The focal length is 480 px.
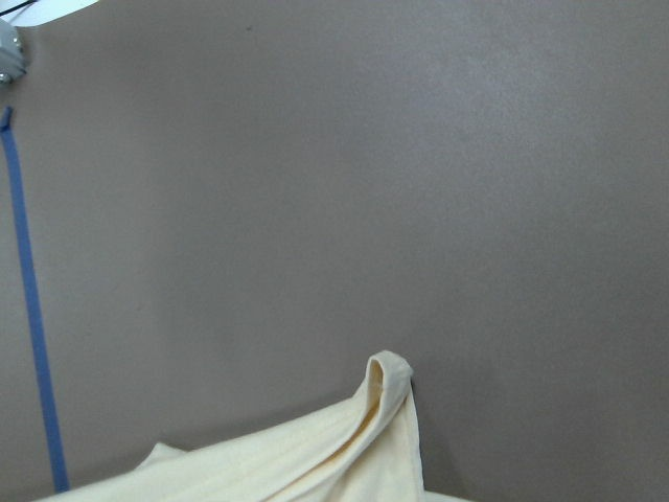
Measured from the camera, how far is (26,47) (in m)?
0.36

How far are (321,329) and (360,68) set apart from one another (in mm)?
144

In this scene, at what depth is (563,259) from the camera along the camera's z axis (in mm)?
218

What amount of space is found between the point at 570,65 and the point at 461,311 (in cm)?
12.8

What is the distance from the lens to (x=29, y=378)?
30.7 cm

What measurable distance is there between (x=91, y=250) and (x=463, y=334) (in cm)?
23.3

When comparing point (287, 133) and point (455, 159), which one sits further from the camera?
point (287, 133)

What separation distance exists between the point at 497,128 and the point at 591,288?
0.09 meters

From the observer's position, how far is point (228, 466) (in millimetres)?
248

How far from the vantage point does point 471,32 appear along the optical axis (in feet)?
0.82

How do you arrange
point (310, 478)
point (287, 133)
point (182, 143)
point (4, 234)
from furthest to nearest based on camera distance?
point (4, 234) > point (182, 143) > point (287, 133) > point (310, 478)

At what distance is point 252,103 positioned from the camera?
0.937ft

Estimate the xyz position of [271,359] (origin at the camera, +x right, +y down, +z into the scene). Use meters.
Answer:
(-0.034, 0.058, 0.255)

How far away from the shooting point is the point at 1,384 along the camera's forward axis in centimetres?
31.4

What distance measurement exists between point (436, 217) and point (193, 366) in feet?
0.51

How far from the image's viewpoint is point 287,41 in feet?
0.93

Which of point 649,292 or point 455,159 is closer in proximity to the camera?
point 649,292

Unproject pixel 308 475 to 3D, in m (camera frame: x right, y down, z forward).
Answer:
(-0.013, 0.110, 0.235)

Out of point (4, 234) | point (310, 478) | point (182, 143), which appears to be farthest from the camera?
point (4, 234)

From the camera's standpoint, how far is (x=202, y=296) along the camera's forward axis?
0.28m

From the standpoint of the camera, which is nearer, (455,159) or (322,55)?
(455,159)

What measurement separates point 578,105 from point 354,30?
0.12 meters

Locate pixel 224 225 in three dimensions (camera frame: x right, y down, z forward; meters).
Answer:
(-0.064, -0.014, 0.278)
